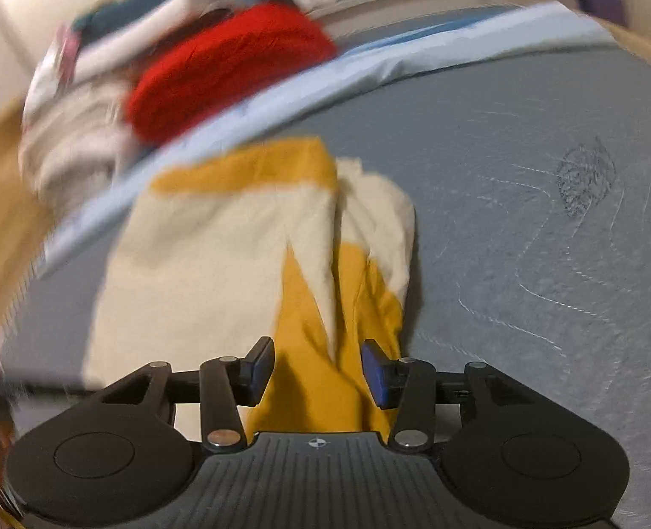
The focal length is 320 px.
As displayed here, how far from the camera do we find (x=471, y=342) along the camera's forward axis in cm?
20.3

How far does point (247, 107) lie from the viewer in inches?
26.12

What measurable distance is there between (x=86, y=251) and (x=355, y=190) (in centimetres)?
72.9

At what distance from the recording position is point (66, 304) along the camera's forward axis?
0.516 m

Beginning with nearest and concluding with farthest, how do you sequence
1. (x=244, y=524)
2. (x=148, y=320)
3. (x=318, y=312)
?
(x=244, y=524)
(x=318, y=312)
(x=148, y=320)

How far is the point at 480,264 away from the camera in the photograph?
23.9 cm

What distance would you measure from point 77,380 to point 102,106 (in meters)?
0.791

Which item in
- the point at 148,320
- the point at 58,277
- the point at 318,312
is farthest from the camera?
the point at 58,277

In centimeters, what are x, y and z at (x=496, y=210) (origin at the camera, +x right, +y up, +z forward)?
(16.0, 5.1, 26.5)

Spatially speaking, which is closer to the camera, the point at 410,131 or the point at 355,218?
the point at 355,218

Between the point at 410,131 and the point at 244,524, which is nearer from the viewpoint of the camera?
the point at 244,524

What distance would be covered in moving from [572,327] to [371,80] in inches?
21.08

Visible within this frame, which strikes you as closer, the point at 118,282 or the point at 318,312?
the point at 318,312

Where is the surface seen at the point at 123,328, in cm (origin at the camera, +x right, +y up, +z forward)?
(-17.8, -5.6, 23.7)

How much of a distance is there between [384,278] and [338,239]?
42 millimetres

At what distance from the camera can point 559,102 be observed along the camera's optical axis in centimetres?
32.7

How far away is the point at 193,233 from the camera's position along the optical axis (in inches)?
10.60

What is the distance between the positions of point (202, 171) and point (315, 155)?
0.391 feet

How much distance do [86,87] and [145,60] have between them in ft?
0.748

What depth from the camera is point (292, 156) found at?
264mm

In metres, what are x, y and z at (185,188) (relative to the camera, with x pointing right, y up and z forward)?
(-0.139, 0.077, 0.291)

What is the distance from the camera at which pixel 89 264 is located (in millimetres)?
573

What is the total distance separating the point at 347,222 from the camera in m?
0.229
